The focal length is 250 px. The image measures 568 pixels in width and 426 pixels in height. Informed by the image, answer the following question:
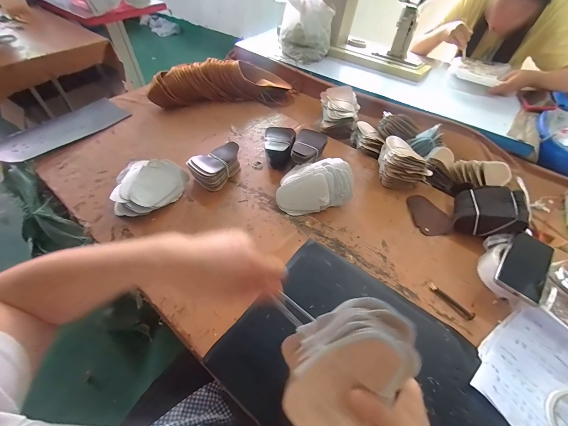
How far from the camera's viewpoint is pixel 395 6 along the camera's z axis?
5.239ft

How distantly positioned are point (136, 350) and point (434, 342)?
112.8cm

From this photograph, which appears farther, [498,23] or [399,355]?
[498,23]

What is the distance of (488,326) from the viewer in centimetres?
47.8

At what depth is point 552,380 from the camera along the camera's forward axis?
423 millimetres

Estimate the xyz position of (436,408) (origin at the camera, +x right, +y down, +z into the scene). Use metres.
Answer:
(0.228, 0.292, 0.380)

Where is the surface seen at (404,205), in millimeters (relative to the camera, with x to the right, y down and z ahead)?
(316, -18, 666)

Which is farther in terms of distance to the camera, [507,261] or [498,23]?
[498,23]

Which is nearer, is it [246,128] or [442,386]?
[442,386]

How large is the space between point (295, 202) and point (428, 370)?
40.3 cm

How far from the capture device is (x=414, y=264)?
557mm

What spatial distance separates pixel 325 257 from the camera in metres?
0.53

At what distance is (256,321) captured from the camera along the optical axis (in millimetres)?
655

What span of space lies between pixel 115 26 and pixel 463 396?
2.24 meters

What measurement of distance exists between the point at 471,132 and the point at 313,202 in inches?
23.74

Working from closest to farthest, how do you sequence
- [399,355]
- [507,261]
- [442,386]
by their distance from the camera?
[399,355], [442,386], [507,261]

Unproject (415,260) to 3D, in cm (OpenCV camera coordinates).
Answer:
(29.4, 10.5, 56.6)

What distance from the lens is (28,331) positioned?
0.28 m

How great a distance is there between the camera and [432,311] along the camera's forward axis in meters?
0.50

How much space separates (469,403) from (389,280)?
0.709 feet

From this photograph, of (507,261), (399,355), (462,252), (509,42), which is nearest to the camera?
(399,355)

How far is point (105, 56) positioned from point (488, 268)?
185.1 cm

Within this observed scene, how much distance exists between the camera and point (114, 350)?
1017mm
